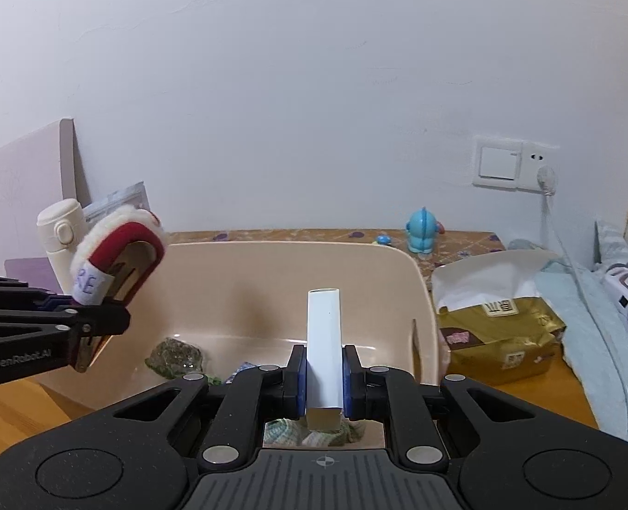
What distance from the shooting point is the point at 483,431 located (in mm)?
58

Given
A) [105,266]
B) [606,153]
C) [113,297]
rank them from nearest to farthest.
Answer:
[105,266] < [113,297] < [606,153]

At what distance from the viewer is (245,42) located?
0.48 meters

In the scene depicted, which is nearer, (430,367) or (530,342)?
(430,367)

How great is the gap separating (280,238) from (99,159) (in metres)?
0.43

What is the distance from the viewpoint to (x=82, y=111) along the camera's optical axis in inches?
21.87

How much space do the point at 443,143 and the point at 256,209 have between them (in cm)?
34.5

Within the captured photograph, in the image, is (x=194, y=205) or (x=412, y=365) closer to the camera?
(x=412, y=365)

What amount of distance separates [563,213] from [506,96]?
0.825 ft

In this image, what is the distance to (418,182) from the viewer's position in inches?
21.85

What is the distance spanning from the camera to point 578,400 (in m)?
0.25

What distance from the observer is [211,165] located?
589mm

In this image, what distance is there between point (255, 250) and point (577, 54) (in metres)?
0.61

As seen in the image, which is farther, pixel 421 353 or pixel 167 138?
pixel 167 138

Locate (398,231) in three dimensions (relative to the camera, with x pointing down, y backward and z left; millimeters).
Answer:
(-42, -590, -148)

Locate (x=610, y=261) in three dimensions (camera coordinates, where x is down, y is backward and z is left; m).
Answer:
(0.003, -0.495, -0.582)

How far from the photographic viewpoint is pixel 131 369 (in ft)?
1.04

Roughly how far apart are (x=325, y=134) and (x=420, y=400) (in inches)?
20.42

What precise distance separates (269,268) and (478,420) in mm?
281

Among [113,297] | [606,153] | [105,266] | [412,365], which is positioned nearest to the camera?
[105,266]

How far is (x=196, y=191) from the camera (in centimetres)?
61.7

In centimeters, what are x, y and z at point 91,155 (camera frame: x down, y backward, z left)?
(-21.7, -60.2, 47.1)

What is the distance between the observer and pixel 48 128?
532 millimetres
